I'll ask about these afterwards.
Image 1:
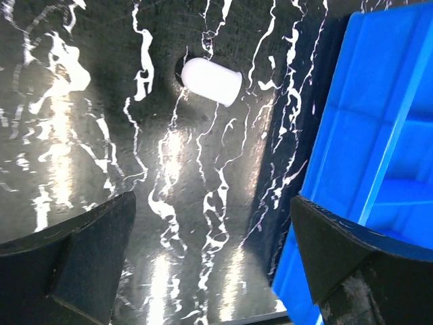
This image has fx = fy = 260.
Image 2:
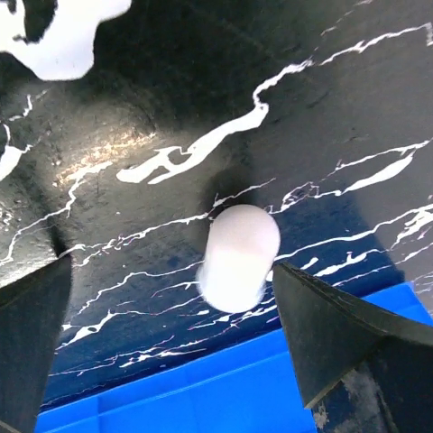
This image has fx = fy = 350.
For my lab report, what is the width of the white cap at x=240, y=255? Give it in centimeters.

2.6 cm

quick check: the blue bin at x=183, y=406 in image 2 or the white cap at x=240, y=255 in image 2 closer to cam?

The white cap

